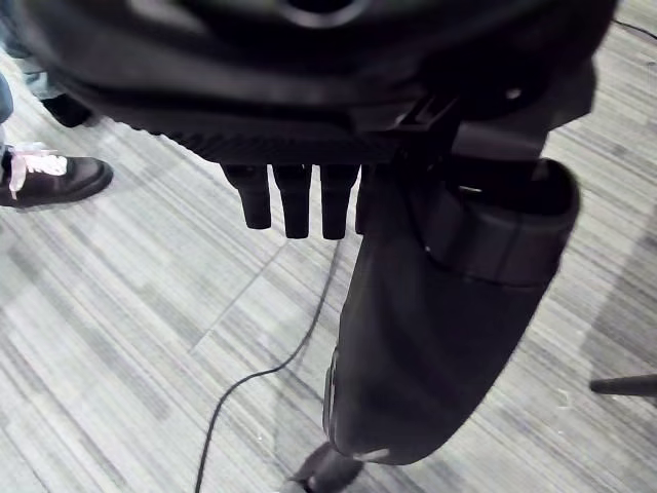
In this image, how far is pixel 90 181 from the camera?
705 millimetres

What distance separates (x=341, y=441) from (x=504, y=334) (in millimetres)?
72

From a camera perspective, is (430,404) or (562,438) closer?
(430,404)

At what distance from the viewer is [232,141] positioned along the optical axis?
64 mm

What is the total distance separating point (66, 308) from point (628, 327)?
1100 millimetres

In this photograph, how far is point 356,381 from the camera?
3.47 inches

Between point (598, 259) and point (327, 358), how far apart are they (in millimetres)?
563

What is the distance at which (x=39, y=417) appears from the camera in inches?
22.67

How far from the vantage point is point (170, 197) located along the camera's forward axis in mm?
713

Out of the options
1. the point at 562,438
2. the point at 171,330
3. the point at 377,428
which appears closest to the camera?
the point at 377,428

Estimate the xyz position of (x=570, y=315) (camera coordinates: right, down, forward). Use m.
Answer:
(0.424, 0.104, 0.570)

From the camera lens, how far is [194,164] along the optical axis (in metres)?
0.74

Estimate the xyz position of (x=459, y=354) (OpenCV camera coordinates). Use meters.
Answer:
(0.027, 0.022, 0.071)

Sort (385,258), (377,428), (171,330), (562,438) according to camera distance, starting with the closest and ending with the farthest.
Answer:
1. (385,258)
2. (377,428)
3. (562,438)
4. (171,330)

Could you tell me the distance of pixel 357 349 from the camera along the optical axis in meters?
0.09

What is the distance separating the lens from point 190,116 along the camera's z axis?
54mm

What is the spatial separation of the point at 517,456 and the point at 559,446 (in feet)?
0.24

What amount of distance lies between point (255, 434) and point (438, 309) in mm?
593

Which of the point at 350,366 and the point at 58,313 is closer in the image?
the point at 350,366

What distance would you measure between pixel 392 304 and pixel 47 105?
110.8 cm

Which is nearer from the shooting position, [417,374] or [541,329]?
[417,374]

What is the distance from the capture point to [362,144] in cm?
6.4

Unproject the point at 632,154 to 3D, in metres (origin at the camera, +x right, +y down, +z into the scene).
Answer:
(0.646, -0.233, 0.673)
